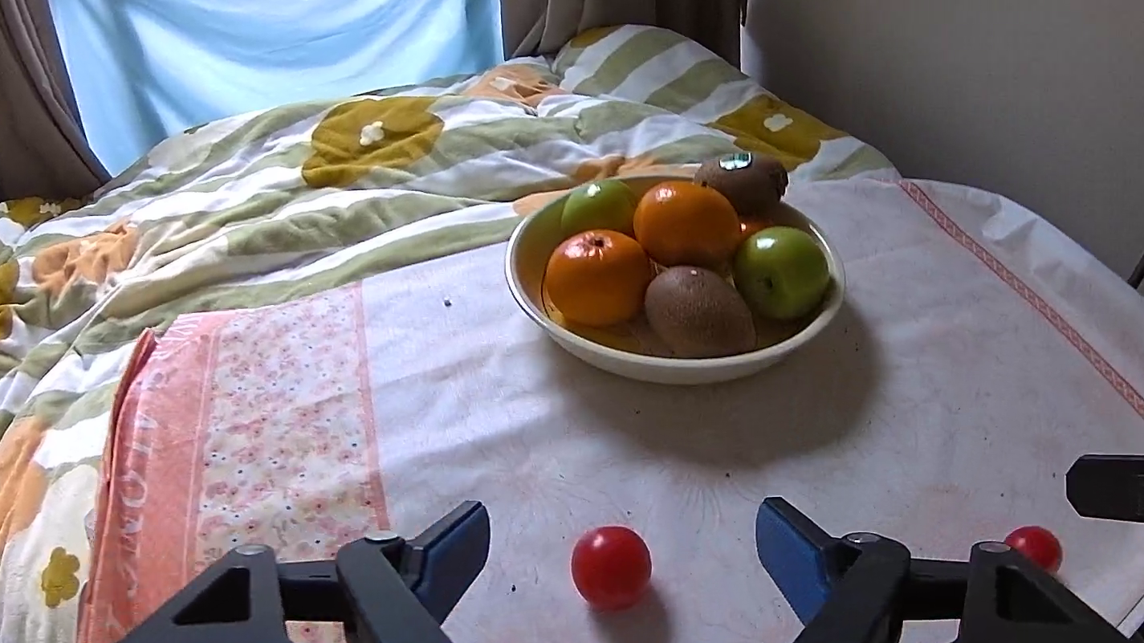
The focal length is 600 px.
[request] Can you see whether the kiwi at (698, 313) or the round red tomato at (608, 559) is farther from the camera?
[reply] kiwi
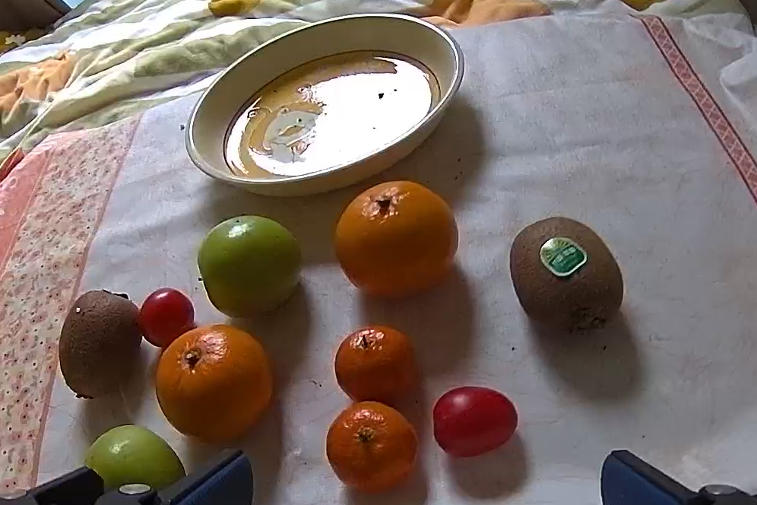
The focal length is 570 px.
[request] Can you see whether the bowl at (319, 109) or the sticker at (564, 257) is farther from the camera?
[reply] bowl
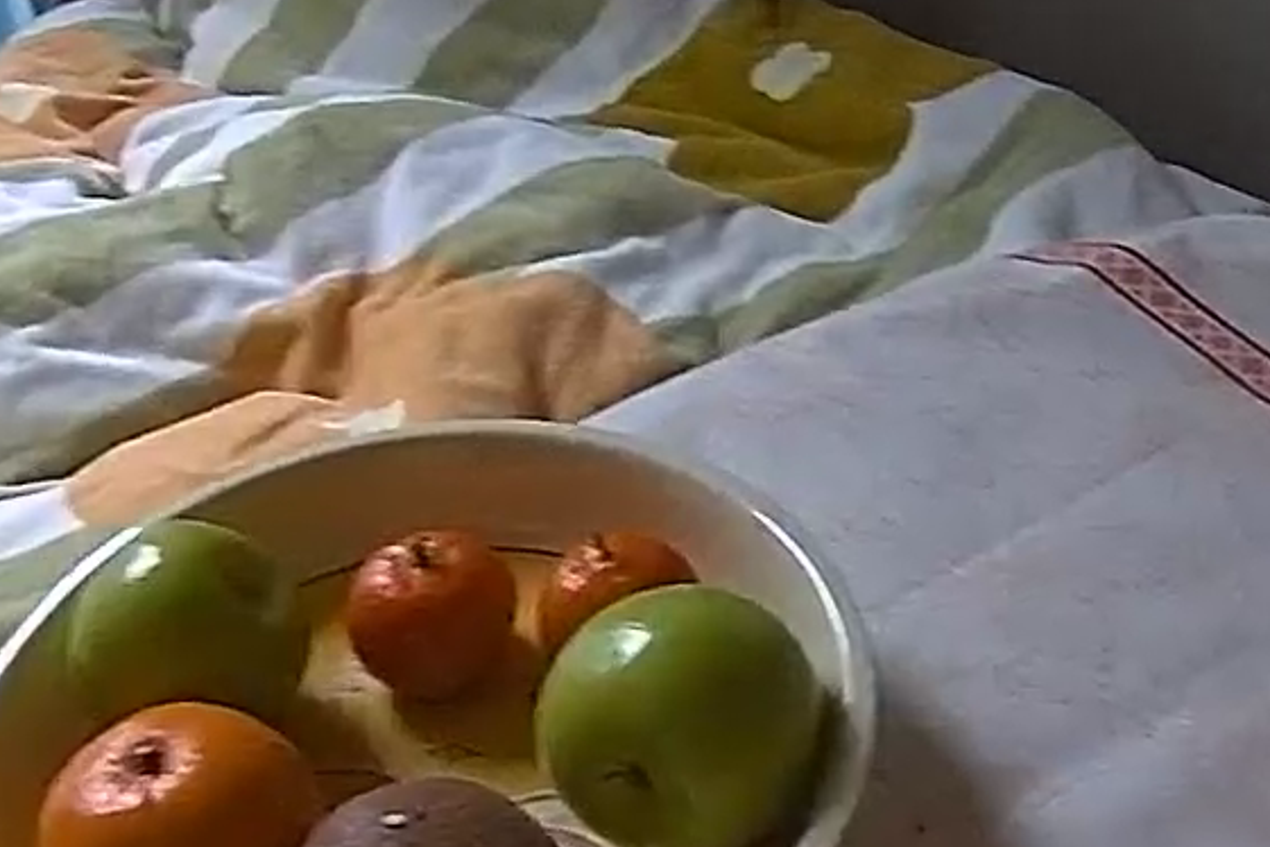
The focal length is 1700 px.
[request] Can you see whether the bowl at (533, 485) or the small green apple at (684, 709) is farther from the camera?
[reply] bowl
